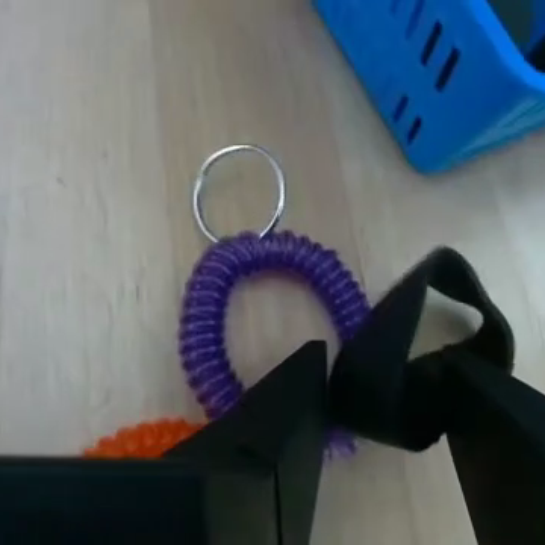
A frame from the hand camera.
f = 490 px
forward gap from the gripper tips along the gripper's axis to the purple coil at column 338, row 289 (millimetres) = 33
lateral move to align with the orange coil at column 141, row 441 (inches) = left by 2
